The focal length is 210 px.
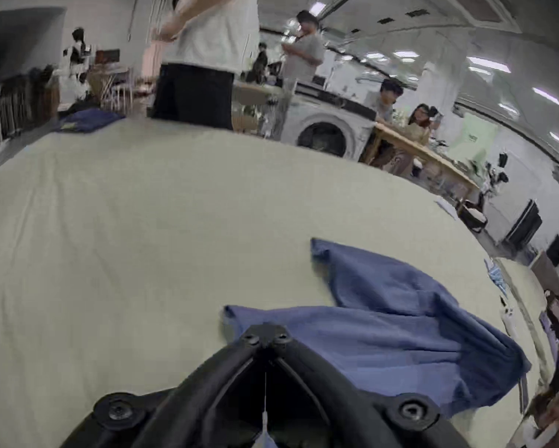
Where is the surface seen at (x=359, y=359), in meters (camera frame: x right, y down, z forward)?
(0.087, 0.140, 0.182)

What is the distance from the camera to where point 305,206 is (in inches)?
18.12

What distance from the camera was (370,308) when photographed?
10.38 inches

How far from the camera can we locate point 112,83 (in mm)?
2514

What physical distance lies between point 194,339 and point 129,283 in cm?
10.7

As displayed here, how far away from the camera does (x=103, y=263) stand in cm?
20.8

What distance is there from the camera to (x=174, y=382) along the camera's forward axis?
0.477ft

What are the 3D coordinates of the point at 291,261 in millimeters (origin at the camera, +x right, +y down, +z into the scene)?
(19, 56, 319)

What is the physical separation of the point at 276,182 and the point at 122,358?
0.46 m

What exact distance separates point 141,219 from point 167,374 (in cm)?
23.7

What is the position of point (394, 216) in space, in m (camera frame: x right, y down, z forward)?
(0.345, -0.025, 0.575)

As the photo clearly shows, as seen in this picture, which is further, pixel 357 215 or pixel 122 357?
pixel 357 215

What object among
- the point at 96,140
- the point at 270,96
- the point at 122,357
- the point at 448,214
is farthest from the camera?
the point at 270,96

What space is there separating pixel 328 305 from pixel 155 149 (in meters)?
0.56

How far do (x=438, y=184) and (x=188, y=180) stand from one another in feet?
16.53

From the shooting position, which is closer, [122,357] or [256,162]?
[122,357]

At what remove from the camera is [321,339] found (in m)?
0.20

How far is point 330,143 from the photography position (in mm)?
1346

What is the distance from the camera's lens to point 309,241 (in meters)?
0.37

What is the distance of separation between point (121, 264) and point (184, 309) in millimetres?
108

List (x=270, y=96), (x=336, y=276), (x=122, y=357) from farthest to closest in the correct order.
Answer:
(x=270, y=96)
(x=336, y=276)
(x=122, y=357)

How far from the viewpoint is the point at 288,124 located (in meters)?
1.22

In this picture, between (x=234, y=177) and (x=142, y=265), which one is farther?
(x=234, y=177)
